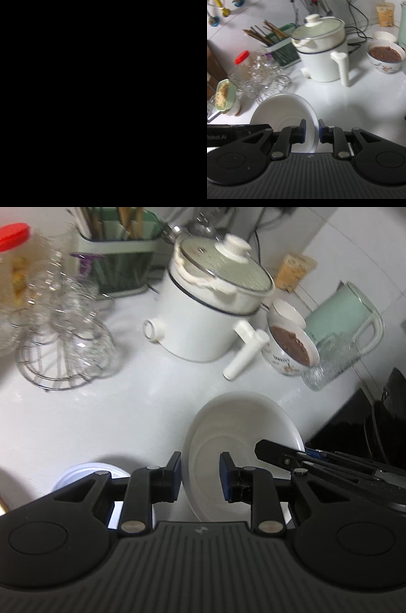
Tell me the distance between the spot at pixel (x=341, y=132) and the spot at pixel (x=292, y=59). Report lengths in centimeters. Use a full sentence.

Between the spot at pixel (x=341, y=132) and the spot at pixel (x=292, y=59), the distance is 48.4cm.

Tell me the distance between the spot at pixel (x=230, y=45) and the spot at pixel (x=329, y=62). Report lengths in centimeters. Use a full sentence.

Between the spot at pixel (x=230, y=45) and the spot at pixel (x=329, y=62), the distance is 51.3cm.

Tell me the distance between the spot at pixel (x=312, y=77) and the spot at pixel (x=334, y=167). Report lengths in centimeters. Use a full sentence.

Between the spot at pixel (x=312, y=77) and the spot at pixel (x=334, y=167), the distance is 37.2cm.

